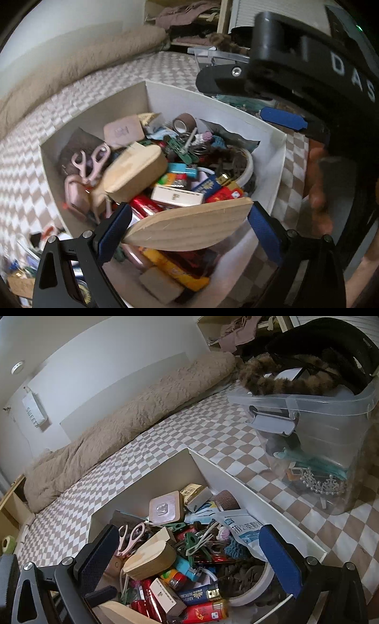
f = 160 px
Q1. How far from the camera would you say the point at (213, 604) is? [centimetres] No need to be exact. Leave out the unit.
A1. 13

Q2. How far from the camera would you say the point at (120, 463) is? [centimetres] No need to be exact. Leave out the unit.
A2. 76

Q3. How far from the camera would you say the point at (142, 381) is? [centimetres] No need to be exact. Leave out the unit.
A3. 111

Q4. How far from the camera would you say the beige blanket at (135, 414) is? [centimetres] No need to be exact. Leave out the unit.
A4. 90

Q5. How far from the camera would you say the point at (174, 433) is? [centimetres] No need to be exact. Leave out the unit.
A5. 74

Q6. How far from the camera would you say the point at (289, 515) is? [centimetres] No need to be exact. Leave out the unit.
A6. 24

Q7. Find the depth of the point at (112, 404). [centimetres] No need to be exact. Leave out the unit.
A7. 110

